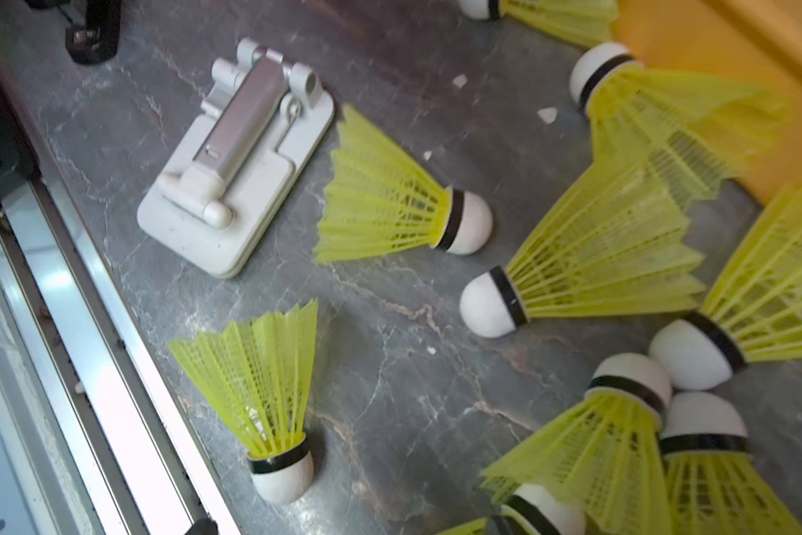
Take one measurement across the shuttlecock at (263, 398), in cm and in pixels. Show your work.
Actual size ≈ 7.5 cm
Edge pixels: (242, 323), (293, 500)
Apparent size = √((293 - 242)² + (500 - 323)²) = 184 px
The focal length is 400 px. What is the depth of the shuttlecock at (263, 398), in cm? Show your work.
Depth = focal length × actual size / apparent size = 400 × 7.5 / 184 = 16.3 cm
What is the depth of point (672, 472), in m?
0.149
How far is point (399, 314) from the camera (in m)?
0.196
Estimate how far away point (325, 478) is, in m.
0.187
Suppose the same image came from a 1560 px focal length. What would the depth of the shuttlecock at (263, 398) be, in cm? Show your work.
Depth = focal length × actual size / apparent size = 1560 × 7.5 / 184 = 63.6 cm
